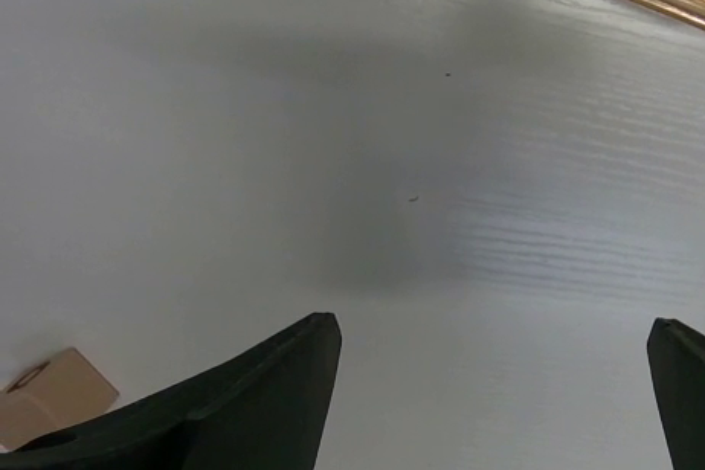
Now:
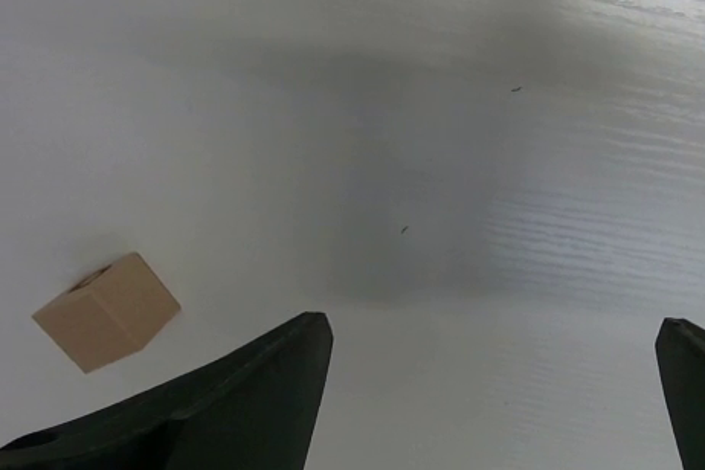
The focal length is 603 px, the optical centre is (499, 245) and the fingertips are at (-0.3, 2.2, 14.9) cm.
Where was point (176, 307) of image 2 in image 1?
[114, 394]
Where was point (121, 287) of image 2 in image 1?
[57, 385]
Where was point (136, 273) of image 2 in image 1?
[73, 369]
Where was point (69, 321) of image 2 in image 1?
[6, 422]
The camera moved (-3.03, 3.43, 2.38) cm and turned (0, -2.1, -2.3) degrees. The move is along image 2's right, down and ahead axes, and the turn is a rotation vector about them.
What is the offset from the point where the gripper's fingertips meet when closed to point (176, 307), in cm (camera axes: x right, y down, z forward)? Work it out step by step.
Same point in image 1: (114, 394)
Lens distortion: small
Without the rotation = (114, 394) rotated by (0, 2.1, 2.3) degrees = (139, 376)
Shift in y = 376 − 307 = 69 px
Pixels from centre = 376 − 245 = 131 px
Depth = (focal length × move down − pixels from centre × move ahead) ÷ shift = (603 × 3.43 − 131 × 2.38) ÷ 69 = (2068.29 − 311.78) ÷ 69 = 1756.51 ÷ 69 = 25.5 cm
Right of the camera = (x − centre x) × depth ÷ focal length = (176 − 499) × 25.5 ÷ 603 = -13.7 cm
Down from the camera = (y − centre y) × depth ÷ focal length = (307 − 245) × 25.5 ÷ 603 = 2.6 cm
Offset = (right, down, depth) − fingertips = (-13.7, 2.6, 25.5) − (-0.3, 2.2, 14.9) = (-13.4, 0.4, 10.6) cm
Between the fingers? no
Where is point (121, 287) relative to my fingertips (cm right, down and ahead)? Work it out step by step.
Same point in image 1: (57, 385)
Lens distortion: small
Without the rotation = (57, 385) rotated by (0, 2.1, 2.3) degrees = (85, 364)
Shift in y = 364 − 287 = 77 px
Pixels from centre = 364 − 245 = 119 px
Depth = (focal length × move down − pixels from centre × move ahead) ÷ shift = (603 × 3.43 − 119 × 2.38) ÷ 77 = (2068.29 − 283.22) ÷ 77 = 1785.07 ÷ 77 = 23.2 cm
Right of the camera ≈ -14.8 cm
Down from the camera ≈ 1.6 cm
Offset = (right, down, depth) − fingertips = (-14.8, 1.6, 23.2) − (-0.3, 2.2, 14.9) = (-14.5, -0.6, 8.3) cm
Between the fingers? no
